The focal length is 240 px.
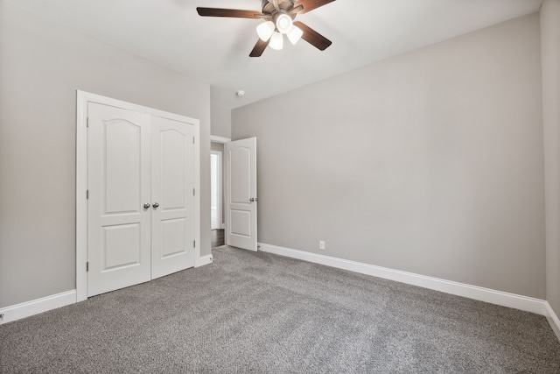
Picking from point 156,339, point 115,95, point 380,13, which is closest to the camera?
point 156,339

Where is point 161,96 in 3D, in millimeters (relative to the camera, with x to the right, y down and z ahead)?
(-1586, -1206, 3182)

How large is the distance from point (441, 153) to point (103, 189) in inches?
149

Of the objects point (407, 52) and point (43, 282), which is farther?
point (407, 52)

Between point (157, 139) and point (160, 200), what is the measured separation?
30.9 inches

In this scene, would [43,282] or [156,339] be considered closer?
[156,339]

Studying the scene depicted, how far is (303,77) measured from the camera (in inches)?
140

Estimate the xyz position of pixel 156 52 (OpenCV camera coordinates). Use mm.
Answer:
(-1500, -1632, 2881)

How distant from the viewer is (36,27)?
7.40 feet

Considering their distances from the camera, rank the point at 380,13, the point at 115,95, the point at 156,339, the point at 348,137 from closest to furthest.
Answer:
1. the point at 156,339
2. the point at 380,13
3. the point at 115,95
4. the point at 348,137

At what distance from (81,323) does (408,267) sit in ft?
11.1

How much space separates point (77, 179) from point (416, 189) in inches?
148

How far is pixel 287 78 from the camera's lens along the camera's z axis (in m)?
3.58

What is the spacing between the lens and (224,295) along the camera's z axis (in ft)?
8.47

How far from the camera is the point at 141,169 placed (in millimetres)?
2914

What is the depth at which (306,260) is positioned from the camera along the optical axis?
3795 mm

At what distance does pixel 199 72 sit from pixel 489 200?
3.84 metres

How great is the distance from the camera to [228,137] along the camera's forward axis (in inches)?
191

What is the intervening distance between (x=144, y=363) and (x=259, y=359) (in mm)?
757

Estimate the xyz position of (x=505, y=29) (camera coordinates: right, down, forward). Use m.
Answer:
(2.25, -1.57, 2.37)

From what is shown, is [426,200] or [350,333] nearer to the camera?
[350,333]

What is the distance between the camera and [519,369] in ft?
5.06

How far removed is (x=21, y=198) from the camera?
2156 mm
